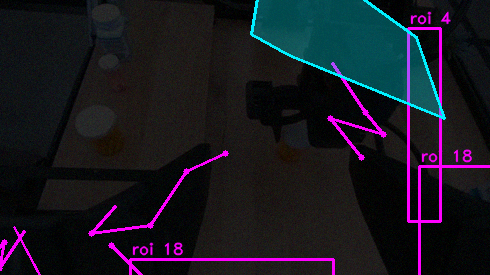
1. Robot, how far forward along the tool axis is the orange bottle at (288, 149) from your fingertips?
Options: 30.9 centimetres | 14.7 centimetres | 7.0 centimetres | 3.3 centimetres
30.9 centimetres
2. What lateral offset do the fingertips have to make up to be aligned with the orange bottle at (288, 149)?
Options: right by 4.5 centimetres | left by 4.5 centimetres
right by 4.5 centimetres
